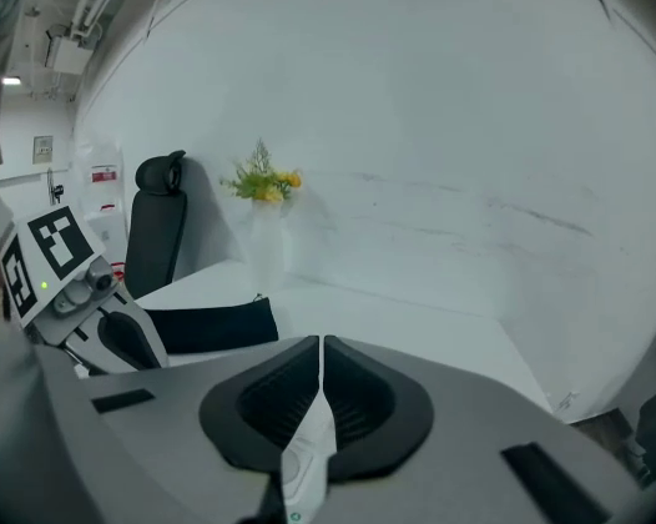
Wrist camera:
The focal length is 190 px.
Input: Could you estimate how much farther pixel (326, 273) is from the camera than pixel (395, 326)?
1) 14.0 cm
2) 23.0 cm
3) 38.0 cm
Output: 1
Input: How far does the camera sit from pixel (425, 136)?
1) 35.0 cm
2) 23.6 cm
Output: 1
Input: Let me know the depth of pixel (472, 267).
1) 20.0 cm
2) 9.5 cm
3) 4.5 cm
4) 41.9 cm
Output: 4
Input: distance from camera to pixel (353, 127)?
1) 76.5 cm
2) 151.2 cm
3) 298.5 cm
4) 38.8 cm
Output: 4
Input: How far off is pixel (412, 96) from whoever took this picture?
1) 92.1 cm
2) 54.4 cm
3) 155.8 cm
4) 32.2 cm
Output: 4
Input: I'd like the distance from the camera to pixel (418, 300).
1) 49.2 cm
2) 101.6 cm
3) 209.8 cm
4) 433.5 cm
Output: 1
Input: If you measured straight from pixel (425, 136) to pixel (412, 96) with a ruler, what would you get?
1) 5.1 cm
2) 10.3 cm
3) 7.2 cm
4) 3.6 cm
Output: 2
